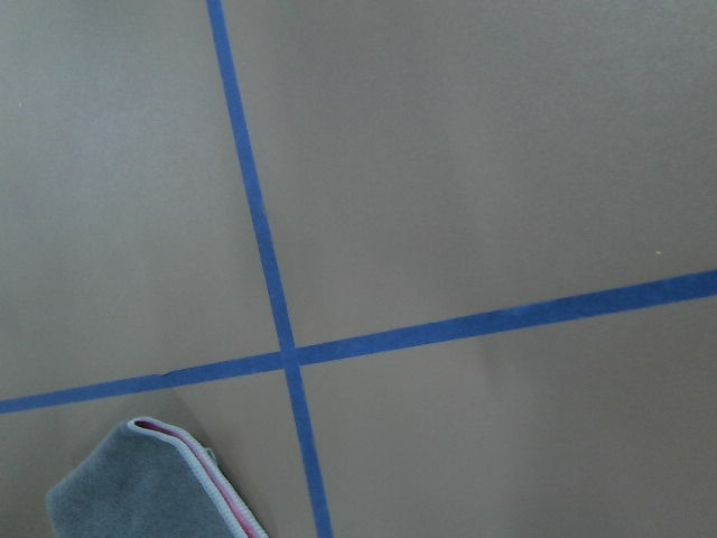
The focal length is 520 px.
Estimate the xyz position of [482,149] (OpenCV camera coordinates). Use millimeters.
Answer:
(57, -54, 237)

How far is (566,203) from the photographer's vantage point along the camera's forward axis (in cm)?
22.0

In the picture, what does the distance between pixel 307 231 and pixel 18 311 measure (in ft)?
0.83

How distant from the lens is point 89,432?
13.40 inches

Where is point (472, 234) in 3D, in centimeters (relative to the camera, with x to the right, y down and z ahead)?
(5.2, -1.5, 23.7)

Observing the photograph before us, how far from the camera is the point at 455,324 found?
237 mm

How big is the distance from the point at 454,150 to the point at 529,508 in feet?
0.53

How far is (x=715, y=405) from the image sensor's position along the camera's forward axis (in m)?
0.19

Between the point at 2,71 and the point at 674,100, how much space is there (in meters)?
0.47

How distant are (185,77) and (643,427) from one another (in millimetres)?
309

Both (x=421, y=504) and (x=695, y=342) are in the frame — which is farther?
(x=421, y=504)

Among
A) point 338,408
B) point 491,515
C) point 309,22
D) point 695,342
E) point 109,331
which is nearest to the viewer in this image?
point 695,342

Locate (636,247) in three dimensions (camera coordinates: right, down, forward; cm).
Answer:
(11.2, -0.8, 20.7)

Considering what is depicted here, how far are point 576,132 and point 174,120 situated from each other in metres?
0.23

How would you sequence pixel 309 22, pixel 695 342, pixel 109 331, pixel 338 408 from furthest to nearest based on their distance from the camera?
pixel 109 331 > pixel 309 22 > pixel 338 408 > pixel 695 342

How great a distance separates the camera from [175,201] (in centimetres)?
31.9

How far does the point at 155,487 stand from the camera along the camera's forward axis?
0.30 m

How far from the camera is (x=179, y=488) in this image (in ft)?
0.95

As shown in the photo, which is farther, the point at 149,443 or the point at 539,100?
the point at 149,443

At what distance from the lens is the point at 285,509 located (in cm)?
27.1

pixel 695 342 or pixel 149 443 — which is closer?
pixel 695 342

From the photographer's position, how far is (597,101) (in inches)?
8.54
